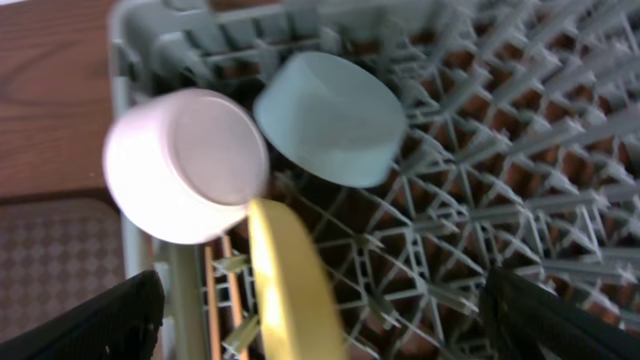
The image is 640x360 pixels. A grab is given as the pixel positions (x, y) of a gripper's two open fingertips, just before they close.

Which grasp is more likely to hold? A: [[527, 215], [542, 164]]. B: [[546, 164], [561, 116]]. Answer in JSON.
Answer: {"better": "B", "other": "misses"}

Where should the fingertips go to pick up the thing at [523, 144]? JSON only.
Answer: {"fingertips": [[546, 169], [549, 107]]}

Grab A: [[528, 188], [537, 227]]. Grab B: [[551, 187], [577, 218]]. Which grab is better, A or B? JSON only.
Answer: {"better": "B", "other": "misses"}

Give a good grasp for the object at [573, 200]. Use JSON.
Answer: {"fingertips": [[556, 184], [567, 223]]}

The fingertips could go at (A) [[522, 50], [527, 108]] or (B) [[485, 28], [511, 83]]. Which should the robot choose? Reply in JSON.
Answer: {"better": "A", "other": "slips"}

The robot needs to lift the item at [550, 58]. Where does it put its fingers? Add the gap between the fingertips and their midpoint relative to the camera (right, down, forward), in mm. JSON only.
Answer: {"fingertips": [[525, 52], [526, 106]], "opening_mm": 50, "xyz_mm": [181, -86, 278]}

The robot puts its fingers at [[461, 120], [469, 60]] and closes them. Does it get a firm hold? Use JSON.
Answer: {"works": true}

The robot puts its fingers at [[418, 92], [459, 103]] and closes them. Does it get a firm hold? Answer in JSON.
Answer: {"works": false, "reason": "finger_hits_object"}

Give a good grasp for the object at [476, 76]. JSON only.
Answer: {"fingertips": [[443, 87], [484, 98]]}

